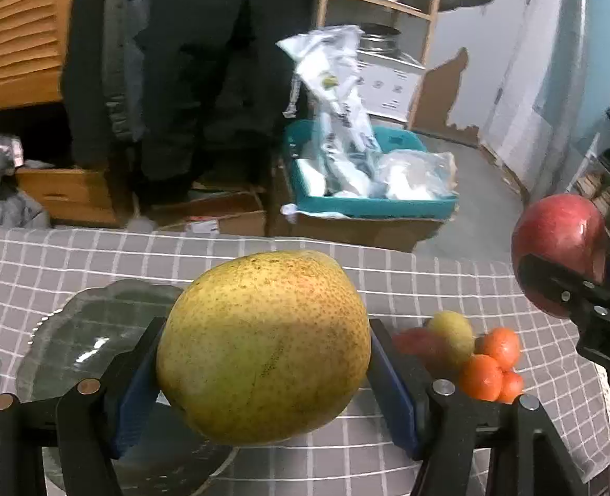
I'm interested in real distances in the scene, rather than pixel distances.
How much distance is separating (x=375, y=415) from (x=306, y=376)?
11.11 inches

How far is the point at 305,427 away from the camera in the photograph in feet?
0.276

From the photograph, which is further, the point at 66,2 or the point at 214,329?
the point at 66,2

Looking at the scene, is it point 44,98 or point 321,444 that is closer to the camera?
point 321,444

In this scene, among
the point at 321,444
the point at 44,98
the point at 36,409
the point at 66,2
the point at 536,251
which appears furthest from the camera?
the point at 44,98

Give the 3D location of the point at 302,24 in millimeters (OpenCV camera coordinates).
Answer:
(10, -451, 538)

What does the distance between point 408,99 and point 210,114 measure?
1.667 ft

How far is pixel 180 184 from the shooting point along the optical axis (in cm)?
82.1

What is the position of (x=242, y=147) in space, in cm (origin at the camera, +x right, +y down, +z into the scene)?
(-13.2, -21.6, 65.6)

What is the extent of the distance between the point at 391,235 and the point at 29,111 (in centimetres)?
108.1

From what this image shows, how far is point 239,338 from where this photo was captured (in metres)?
0.080

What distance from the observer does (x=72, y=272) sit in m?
0.338

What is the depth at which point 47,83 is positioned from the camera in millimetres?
474

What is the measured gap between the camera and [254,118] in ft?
1.979

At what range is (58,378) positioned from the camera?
0.252 meters

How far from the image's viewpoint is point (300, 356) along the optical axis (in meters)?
0.080

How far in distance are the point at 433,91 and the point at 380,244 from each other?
1.332 meters

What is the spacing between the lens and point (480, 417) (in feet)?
0.224

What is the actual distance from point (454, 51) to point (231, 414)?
1867mm

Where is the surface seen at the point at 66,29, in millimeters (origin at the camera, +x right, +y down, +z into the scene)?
(-467, -448, 398)

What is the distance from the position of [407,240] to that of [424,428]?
65.8 centimetres

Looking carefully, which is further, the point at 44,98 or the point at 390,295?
the point at 44,98

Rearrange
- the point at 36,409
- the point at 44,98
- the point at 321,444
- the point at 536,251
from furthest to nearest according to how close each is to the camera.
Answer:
the point at 44,98, the point at 321,444, the point at 536,251, the point at 36,409
